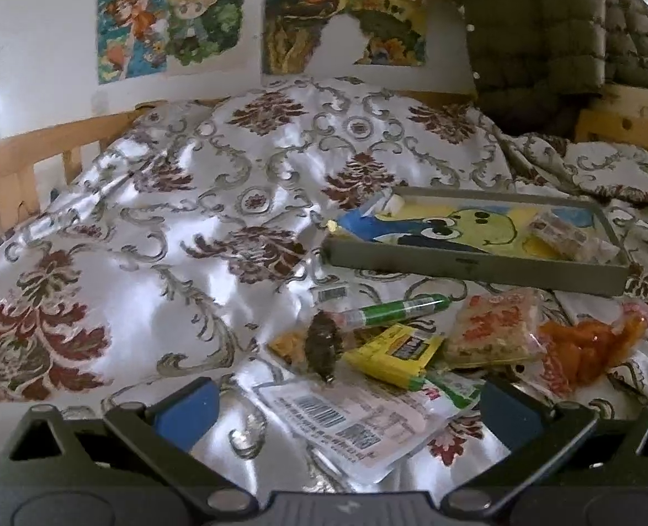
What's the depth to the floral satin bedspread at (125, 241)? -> 16.1 inches
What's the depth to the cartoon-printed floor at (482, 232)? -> 21.6 inches
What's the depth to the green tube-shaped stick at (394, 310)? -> 14.2 inches
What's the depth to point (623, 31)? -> 27.8 inches
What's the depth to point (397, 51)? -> 47.1 inches
